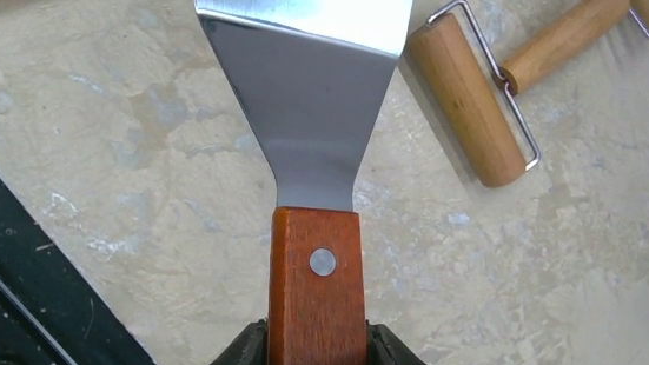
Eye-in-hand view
Prompt: If a marble started at the wooden roller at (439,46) and rolled straight toward the right edge of the photo, would it cross the photo's centre line?
Response: No.

Prompt: Which side, right or left, should the arm veer to deliberately nudge the wooden roller?
Response: Right.

